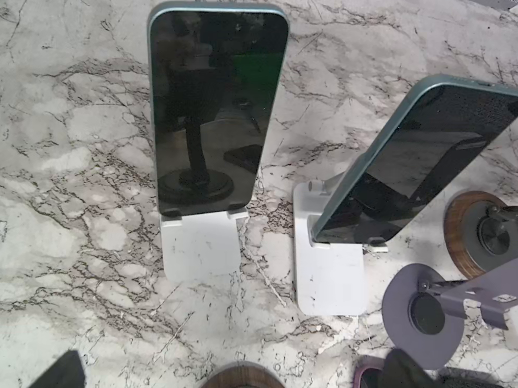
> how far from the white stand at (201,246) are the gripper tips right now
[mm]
205 mm
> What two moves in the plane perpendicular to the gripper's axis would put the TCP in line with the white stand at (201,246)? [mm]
left by 22 mm, down by 102 mm
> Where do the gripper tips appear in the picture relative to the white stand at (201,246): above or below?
below
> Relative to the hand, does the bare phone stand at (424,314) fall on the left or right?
right
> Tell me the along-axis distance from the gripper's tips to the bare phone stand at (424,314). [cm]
16.9 cm
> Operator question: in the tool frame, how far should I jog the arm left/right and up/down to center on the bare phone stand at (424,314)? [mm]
right by 180 mm, down by 169 mm
